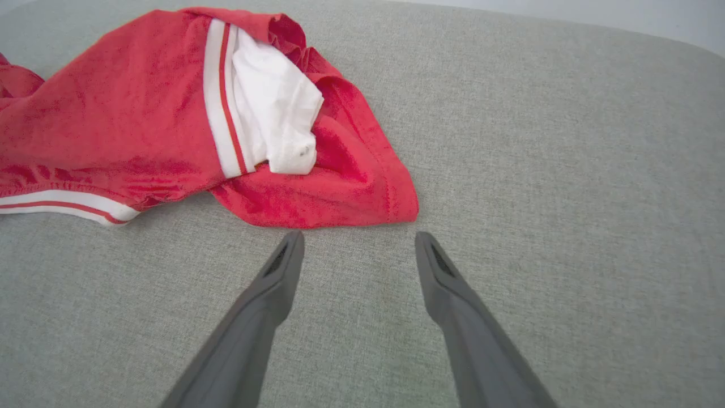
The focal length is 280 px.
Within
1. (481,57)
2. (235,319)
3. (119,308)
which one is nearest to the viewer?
(235,319)

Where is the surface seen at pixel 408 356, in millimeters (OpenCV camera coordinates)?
(25, 79, 143)

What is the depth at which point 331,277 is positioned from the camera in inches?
6.24

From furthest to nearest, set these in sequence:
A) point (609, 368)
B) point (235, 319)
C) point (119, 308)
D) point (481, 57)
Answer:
point (481, 57) → point (119, 308) → point (609, 368) → point (235, 319)

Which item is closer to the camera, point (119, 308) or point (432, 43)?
point (119, 308)

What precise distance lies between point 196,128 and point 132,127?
1.64 inches

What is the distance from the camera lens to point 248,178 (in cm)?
16.5

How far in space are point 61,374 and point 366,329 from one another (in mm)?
181

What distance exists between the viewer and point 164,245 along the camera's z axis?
0.559 feet

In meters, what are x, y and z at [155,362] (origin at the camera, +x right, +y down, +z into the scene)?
(-0.113, 0.088, 0.149)

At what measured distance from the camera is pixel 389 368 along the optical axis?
141 millimetres

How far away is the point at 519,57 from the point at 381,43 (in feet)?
0.42

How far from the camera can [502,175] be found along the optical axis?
18.3 centimetres

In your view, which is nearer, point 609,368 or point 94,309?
point 609,368

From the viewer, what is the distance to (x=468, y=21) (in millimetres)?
289

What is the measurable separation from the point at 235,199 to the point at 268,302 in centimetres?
10.8

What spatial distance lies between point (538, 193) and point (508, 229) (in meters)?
0.04

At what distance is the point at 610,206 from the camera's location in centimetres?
17.2

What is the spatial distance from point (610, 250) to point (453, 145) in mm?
113

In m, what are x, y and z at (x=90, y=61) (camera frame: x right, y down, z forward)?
(-0.170, -0.089, 0.167)

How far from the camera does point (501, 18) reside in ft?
0.95

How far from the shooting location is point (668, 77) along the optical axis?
243 millimetres

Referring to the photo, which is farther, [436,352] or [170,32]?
[170,32]
